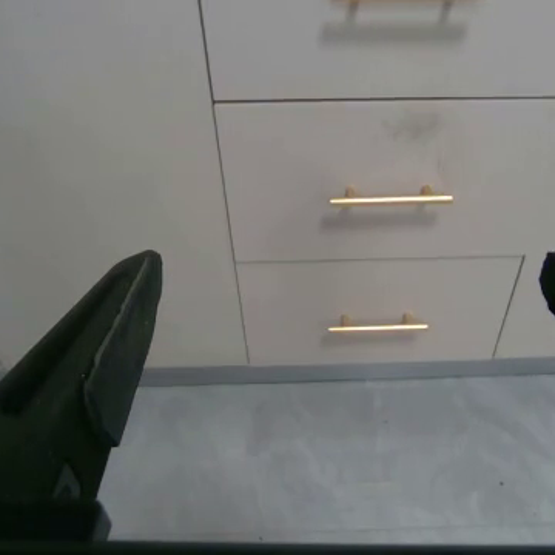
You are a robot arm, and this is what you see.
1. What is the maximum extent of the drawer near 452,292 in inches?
about 17.2 inches
